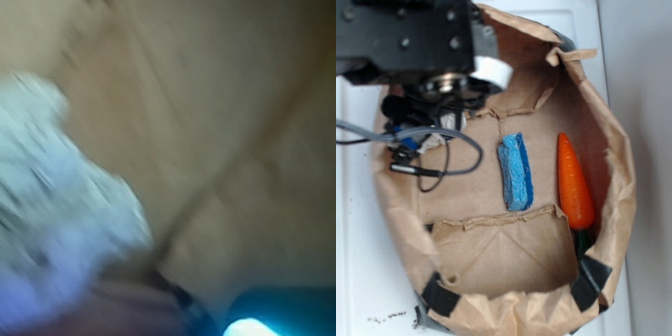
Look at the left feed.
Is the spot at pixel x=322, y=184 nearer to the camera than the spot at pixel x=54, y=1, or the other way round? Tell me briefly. Should be the spot at pixel x=54, y=1.
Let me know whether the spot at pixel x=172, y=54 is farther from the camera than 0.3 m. No
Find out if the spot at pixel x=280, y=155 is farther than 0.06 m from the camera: Yes
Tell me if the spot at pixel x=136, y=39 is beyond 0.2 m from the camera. No
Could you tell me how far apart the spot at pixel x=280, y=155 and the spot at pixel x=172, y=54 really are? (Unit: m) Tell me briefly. Around 0.044 m, point to point.
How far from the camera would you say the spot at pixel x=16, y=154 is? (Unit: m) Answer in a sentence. I'd say 0.109 m.
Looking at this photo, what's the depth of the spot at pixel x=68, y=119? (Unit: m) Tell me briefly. About 0.114 m.
